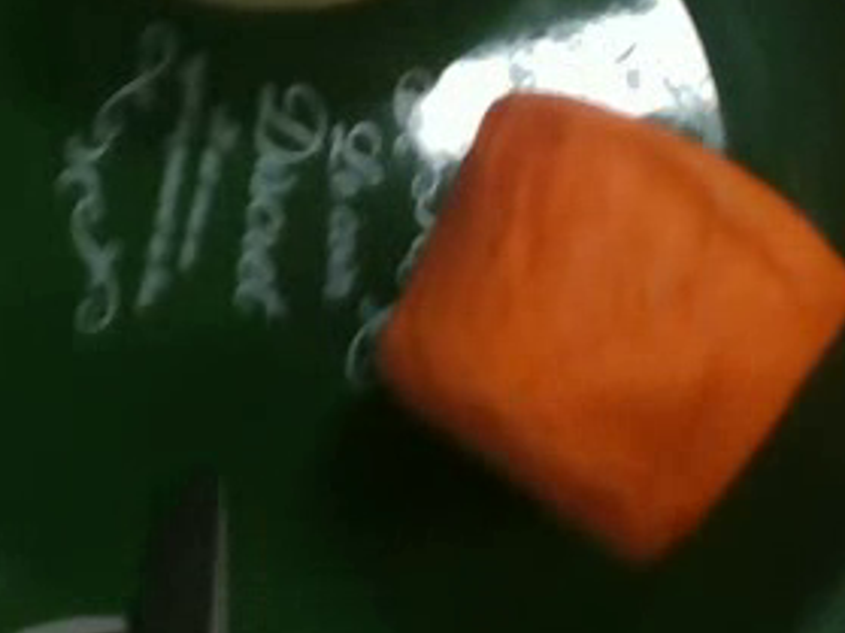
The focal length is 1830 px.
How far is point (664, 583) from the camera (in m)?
0.279
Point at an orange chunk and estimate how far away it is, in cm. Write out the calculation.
Location: (613, 316)
Edge pixels: (447, 200), (773, 426)
Size in pixels = sqrt((773 - 447)^2 + (426 - 200)^2) = 397 px
Actual size: about 5.5 cm
Depth = focal length * actual size / size in pixels = 1830 * 5.5 / 397 = 25.4 cm
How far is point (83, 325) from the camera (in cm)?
30.0
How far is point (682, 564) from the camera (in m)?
0.280
